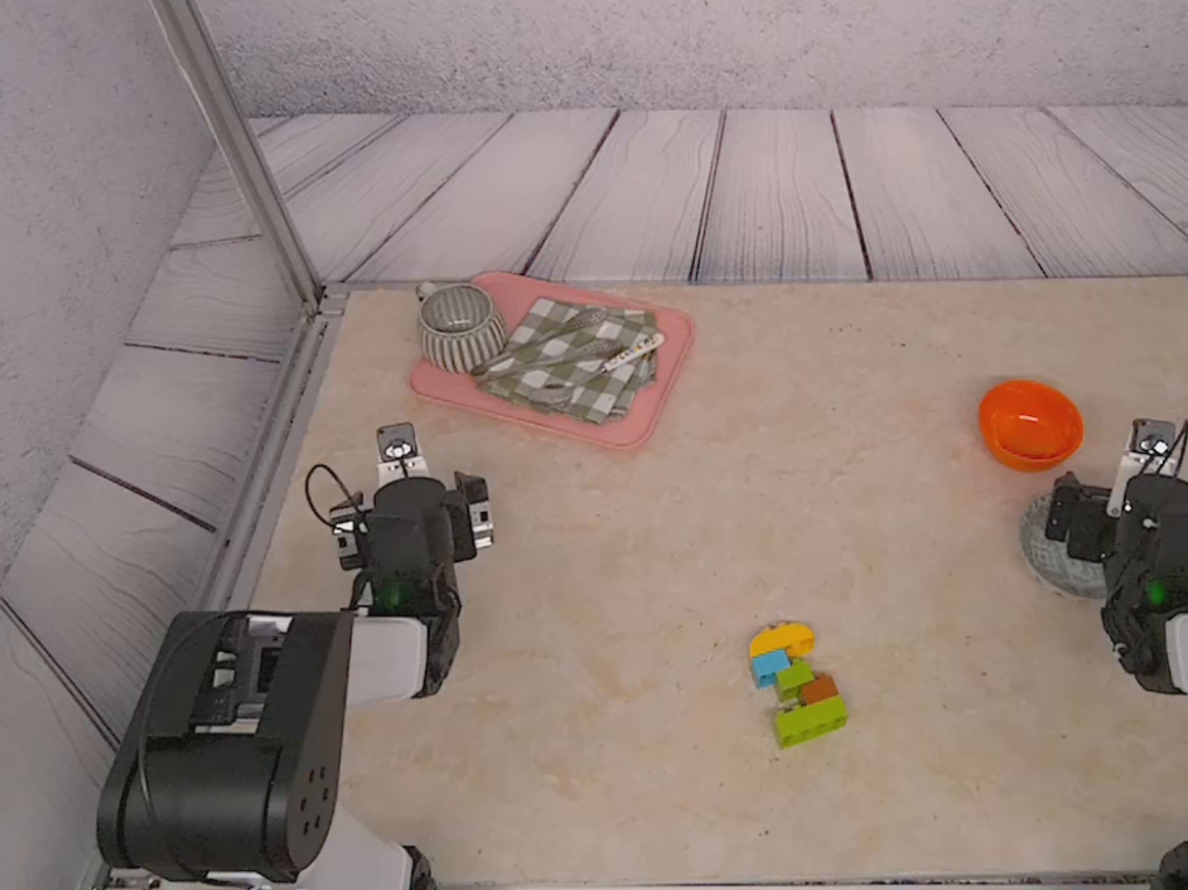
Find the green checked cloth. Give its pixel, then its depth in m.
(594, 363), 1.134 m
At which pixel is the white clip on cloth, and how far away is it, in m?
(646, 343), 1.144 m
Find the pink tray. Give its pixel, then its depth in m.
(602, 367), 1.129 m
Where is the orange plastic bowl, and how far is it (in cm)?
(1032, 426), 105.8 cm
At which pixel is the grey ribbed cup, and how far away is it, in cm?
(464, 332), 109.1 cm
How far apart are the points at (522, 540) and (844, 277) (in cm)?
54.9
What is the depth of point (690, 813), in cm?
82.6
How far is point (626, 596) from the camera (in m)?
0.97
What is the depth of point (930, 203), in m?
1.18
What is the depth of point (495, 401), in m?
1.11
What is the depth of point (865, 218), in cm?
120.3
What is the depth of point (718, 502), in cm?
103.2
